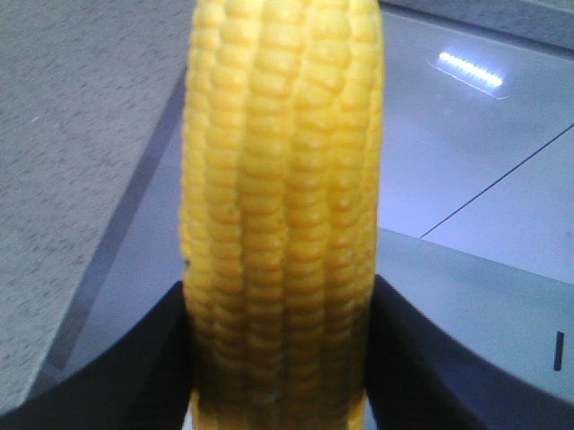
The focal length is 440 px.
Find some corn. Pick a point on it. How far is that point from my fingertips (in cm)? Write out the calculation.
Where the fingertips would meet: at (277, 306), depth ≈ 12.0 cm
Corn: at (283, 116), depth ≈ 8.3 cm
Ahead = object depth − fingertip depth = 8.3 − 12.0 = -3.7 cm
Right of the fingertips ≈ 0.1 cm
Down from the fingertips ≈ -4.5 cm
Distance = √(ahead² + right² + down²) = √((-3.7)² + 0.1² + (-4.5)²) = 5.8 cm
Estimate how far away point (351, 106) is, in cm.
8.6
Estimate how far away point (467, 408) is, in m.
0.062
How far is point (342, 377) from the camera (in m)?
0.081
